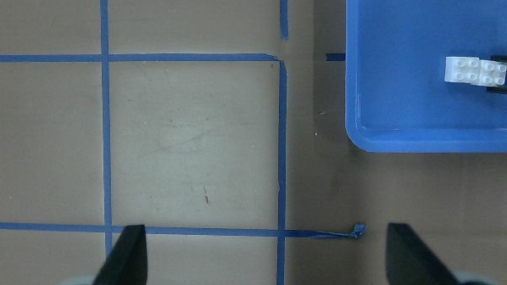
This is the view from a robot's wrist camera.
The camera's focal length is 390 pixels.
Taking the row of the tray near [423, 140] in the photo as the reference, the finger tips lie below it.
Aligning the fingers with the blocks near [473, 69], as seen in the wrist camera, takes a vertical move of 1.6in up.
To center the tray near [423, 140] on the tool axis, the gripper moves 8.5in right and 1.8in down.
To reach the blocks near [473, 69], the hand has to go right.
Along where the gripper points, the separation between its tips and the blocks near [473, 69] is 13.3in.
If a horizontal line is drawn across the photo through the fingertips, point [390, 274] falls below it.
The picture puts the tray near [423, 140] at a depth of 19.4in.
